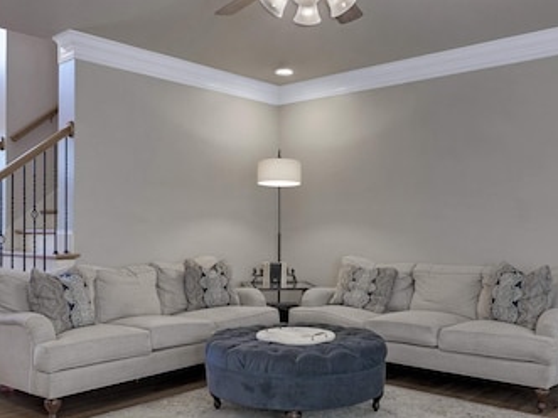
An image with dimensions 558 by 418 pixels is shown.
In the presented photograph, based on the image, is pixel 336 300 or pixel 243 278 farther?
pixel 243 278

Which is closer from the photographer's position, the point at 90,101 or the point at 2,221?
the point at 90,101

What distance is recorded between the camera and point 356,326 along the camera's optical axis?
463 cm

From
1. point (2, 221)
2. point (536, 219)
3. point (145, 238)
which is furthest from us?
point (2, 221)

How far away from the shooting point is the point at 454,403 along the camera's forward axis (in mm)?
3854

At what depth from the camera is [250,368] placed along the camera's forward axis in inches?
133

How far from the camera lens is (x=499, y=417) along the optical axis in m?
3.53

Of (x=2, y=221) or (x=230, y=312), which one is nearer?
(x=230, y=312)

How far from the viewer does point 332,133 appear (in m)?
6.15

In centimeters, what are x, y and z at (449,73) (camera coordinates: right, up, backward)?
(154, 121, -523)

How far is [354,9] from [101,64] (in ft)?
9.11

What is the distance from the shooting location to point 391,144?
5649mm

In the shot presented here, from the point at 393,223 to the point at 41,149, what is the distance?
3.10 m

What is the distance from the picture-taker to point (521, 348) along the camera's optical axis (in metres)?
3.69

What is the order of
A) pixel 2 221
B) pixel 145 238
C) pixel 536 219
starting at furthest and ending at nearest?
pixel 2 221, pixel 145 238, pixel 536 219

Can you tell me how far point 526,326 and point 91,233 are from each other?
11.8ft

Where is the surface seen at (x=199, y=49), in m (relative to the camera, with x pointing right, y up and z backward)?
(-0.66, 1.35, -5.31)

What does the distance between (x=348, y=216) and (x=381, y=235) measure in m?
0.46

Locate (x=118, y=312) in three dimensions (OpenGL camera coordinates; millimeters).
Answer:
(-1220, -814, -4620)

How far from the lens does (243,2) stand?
3335 millimetres

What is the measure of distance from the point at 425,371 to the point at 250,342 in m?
1.95

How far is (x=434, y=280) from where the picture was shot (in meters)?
4.92

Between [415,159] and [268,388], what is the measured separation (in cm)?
297
